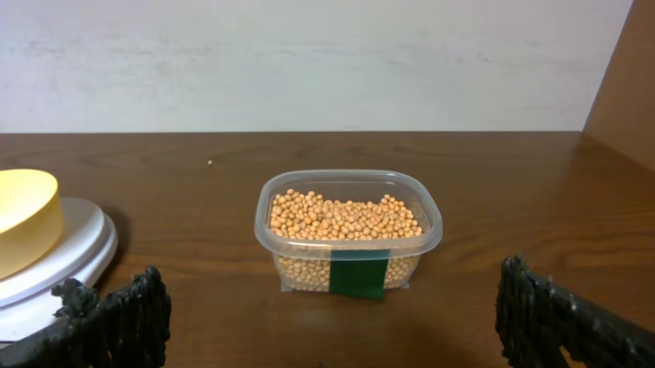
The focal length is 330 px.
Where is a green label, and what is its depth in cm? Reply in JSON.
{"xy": [357, 275], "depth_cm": 27.6}
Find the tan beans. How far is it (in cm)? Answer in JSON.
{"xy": [346, 214], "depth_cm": 31.9}
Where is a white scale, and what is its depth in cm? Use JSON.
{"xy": [75, 243], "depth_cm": 29.7}
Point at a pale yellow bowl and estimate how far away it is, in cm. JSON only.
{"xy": [22, 230], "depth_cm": 24.9}
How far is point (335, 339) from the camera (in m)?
0.27
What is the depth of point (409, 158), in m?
0.54
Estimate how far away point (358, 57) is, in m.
0.56
